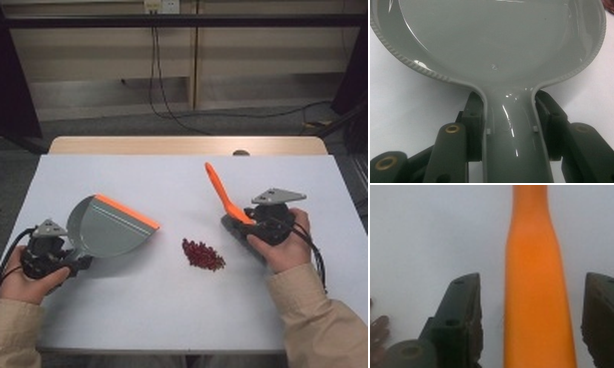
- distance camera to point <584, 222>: 219 mm
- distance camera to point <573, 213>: 225 mm
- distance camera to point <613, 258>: 200 mm
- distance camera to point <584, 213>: 225 mm
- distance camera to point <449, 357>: 75 mm
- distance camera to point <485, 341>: 168 mm
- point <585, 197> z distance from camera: 234 mm
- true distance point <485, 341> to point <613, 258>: 99 mm
